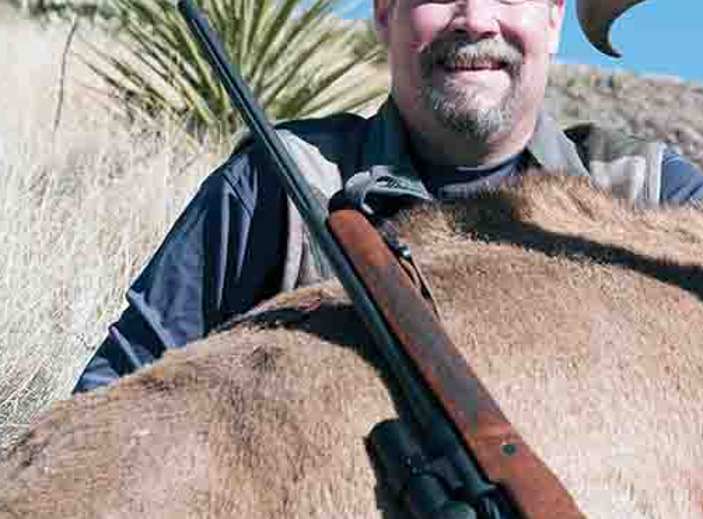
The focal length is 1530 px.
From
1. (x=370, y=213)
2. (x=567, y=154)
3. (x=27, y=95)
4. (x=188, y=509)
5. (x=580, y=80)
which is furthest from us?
(x=580, y=80)

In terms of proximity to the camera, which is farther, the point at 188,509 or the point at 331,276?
the point at 331,276

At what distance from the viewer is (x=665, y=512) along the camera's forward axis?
3848 mm

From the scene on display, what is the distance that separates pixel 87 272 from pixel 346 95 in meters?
6.02

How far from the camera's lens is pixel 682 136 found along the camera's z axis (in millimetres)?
19965

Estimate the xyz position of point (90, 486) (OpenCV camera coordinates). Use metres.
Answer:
(-0.60, 0.53, 3.63)

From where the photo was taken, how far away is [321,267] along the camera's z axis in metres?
5.48

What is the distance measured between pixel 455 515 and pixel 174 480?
0.66 m

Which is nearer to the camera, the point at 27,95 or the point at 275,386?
the point at 275,386

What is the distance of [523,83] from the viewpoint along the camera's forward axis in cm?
573

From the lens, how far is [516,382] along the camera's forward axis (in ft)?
12.8

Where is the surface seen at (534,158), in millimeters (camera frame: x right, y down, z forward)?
(718, -398, 5977)

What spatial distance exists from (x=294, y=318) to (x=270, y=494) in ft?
2.27

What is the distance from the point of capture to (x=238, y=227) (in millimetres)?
5710

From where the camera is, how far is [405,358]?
372 cm

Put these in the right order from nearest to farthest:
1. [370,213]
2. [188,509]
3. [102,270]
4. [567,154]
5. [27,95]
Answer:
1. [188,509]
2. [370,213]
3. [567,154]
4. [102,270]
5. [27,95]

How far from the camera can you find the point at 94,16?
68.8 feet

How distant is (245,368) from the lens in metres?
3.88

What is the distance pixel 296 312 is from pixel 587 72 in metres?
23.3

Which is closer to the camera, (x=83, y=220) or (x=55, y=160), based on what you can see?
(x=83, y=220)

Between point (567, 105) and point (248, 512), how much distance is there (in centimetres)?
1877

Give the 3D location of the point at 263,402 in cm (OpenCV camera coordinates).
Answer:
(-21, 35, 376)

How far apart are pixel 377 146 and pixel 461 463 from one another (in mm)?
2627
